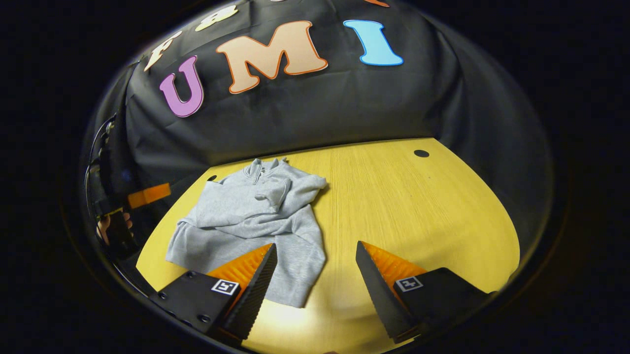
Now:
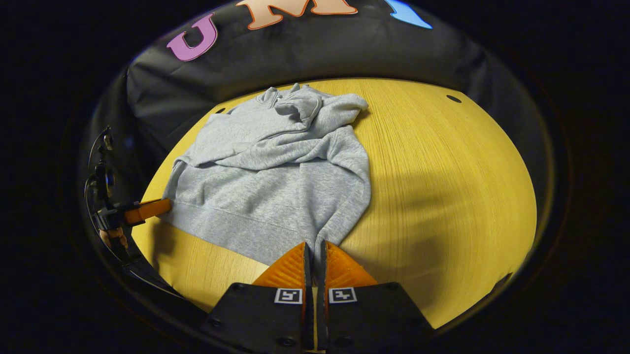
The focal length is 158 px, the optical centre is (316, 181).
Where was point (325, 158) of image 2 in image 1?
[291, 232]
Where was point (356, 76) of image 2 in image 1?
[326, 146]
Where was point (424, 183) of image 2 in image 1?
hidden
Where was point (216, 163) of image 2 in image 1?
[216, 228]
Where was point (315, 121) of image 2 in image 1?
[282, 206]
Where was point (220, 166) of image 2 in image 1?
[219, 231]
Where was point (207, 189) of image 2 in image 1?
[211, 247]
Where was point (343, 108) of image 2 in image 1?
[303, 191]
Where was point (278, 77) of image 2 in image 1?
[262, 149]
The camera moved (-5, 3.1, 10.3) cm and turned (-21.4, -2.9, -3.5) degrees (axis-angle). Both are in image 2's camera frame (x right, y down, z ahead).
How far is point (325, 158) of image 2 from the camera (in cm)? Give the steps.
In image 1: (291, 232)
Lens distortion: too large to triangulate
Depth by eye: about 20.9 cm
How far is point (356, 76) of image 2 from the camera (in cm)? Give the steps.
In image 1: (326, 146)
Lens distortion: too large to triangulate
Depth by eye: about 41.3 cm
